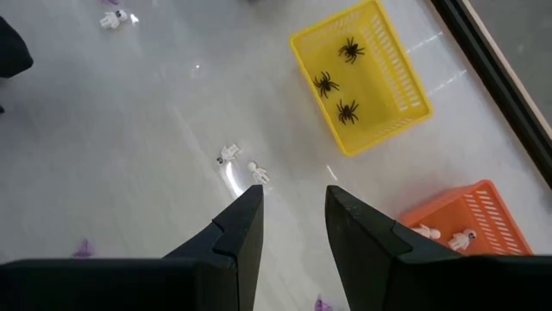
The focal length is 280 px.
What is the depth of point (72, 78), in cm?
38.1
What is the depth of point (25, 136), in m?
0.383
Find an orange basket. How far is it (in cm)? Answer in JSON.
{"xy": [468, 207], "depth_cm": 36.4}
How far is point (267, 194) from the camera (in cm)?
37.5
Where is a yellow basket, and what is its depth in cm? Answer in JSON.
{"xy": [378, 81], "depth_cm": 36.6}
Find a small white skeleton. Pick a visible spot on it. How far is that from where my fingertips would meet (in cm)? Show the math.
Where the fingertips would meet: pixel (301, 203), depth ≈ 10.9 cm
Small white skeleton: pixel (260, 172), depth ≈ 37.2 cm
Forward = object depth − fingertip depth = 37.2 − 10.9 = 26.3 cm
Right of the fingertips ≈ -2.8 cm
Down from the fingertips ≈ 0.5 cm
Straight-line distance = √(forward² + right² + down²) = √(26.3² + (-2.8)² + 0.5²) = 26.5 cm
